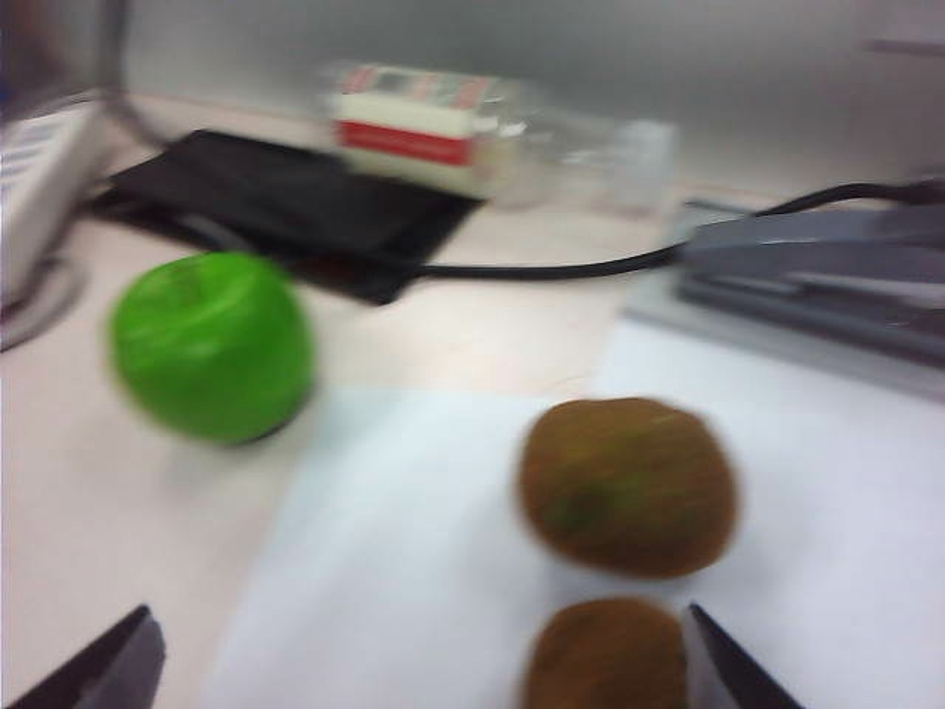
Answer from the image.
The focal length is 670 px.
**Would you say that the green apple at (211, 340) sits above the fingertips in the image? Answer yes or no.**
Yes

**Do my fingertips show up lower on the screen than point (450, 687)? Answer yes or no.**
No

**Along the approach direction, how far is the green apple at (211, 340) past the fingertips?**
Approx. 5.9 in

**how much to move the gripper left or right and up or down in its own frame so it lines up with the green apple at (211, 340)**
3.7 in left; 1.7 in down

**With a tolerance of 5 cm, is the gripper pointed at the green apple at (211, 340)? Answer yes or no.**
No

